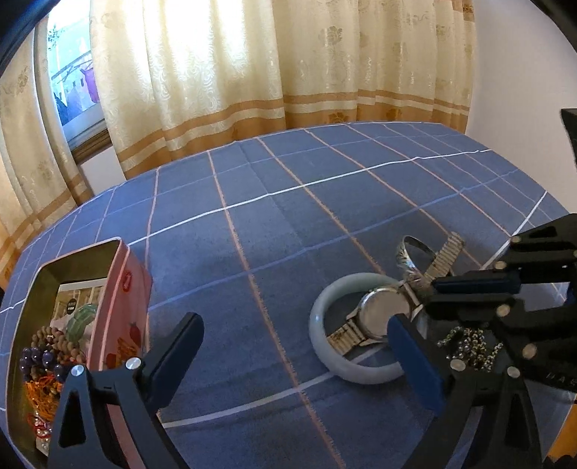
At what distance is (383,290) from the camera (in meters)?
0.128

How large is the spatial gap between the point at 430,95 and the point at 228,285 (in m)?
1.286

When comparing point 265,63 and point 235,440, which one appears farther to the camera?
point 265,63

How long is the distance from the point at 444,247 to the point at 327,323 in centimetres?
10.7

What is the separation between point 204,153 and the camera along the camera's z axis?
356mm

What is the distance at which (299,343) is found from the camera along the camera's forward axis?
0.125 metres

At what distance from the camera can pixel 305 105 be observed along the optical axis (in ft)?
2.289

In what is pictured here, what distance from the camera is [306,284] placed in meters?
0.158

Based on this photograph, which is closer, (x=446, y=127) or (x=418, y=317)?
(x=418, y=317)

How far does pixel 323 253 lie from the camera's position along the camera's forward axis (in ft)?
0.585

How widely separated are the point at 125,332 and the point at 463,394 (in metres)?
0.178

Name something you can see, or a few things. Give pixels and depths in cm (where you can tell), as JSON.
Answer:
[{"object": "pale jade bangle", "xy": [322, 340]}, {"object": "pink tin", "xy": [121, 310], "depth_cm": 11.6}, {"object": "table", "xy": [330, 187], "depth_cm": 25.0}, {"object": "beaded chain", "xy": [468, 344]}, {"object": "silver bangle", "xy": [408, 254]}, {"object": "metal wristwatch", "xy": [382, 314], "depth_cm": 12.1}]

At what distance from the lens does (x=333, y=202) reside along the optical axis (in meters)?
0.228

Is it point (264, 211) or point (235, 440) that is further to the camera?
point (264, 211)

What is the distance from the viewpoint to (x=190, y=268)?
6.99 inches

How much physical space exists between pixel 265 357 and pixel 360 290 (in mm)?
77

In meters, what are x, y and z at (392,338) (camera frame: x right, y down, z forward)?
(0.049, 0.048, 0.092)

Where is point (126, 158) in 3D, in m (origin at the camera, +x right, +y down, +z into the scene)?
(-0.488, -0.238, 0.539)
